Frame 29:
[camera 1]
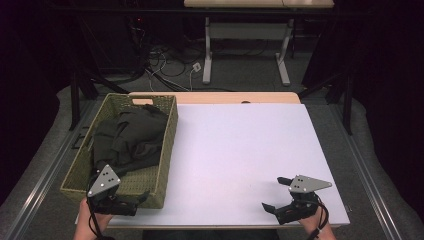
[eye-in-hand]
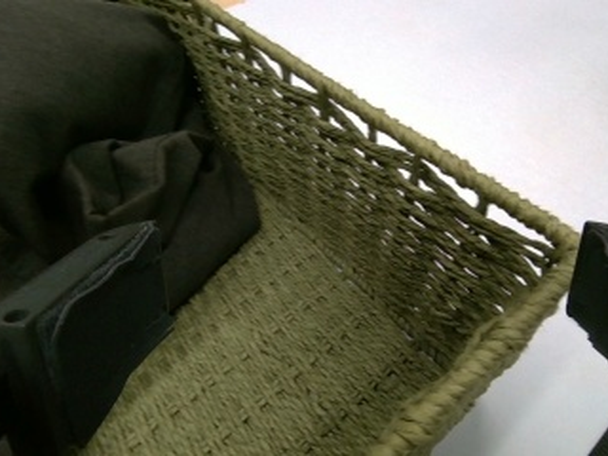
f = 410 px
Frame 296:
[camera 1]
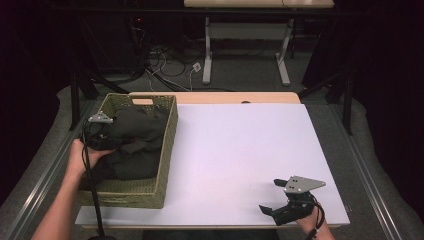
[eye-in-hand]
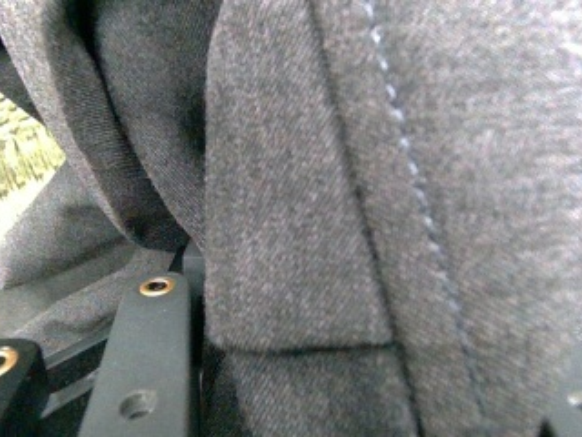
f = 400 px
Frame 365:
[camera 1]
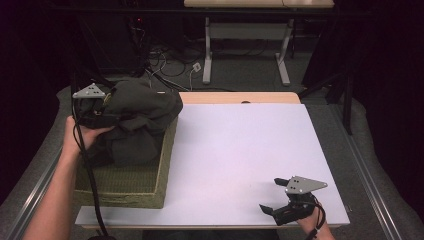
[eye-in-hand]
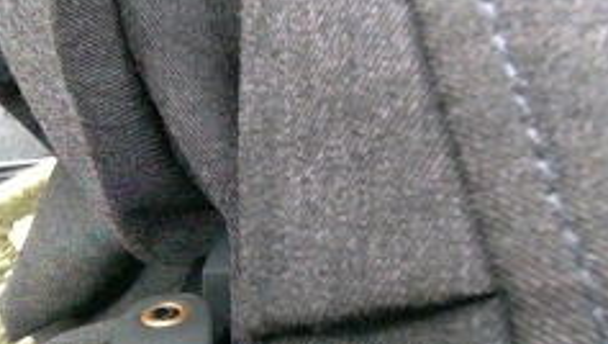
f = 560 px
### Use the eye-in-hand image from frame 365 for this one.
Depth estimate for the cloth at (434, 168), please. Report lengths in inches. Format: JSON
{"result_in": 2.3}

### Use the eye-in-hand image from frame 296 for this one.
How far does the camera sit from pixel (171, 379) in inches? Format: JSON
{"result_in": 2.4}

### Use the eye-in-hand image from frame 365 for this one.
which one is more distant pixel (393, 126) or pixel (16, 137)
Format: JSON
{"result": "pixel (16, 137)"}

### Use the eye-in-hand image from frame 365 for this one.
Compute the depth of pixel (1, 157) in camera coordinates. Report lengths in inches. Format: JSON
{"result_in": 53.3}

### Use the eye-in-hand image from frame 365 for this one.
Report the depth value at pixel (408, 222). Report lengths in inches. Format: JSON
{"result_in": 2.3}

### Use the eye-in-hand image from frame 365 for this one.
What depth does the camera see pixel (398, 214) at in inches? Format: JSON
{"result_in": 2.3}

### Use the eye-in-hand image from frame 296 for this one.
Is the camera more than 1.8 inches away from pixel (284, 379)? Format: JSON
{"result": true}

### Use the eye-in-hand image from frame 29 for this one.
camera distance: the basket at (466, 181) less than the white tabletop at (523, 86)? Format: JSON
{"result": true}

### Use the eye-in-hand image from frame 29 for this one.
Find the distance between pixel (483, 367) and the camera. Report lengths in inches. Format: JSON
{"result_in": 3.3}

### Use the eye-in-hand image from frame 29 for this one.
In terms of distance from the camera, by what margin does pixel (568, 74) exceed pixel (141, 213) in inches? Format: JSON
{"result_in": 6.1}

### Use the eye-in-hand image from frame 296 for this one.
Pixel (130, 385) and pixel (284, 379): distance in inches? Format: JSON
{"result_in": 0.9}

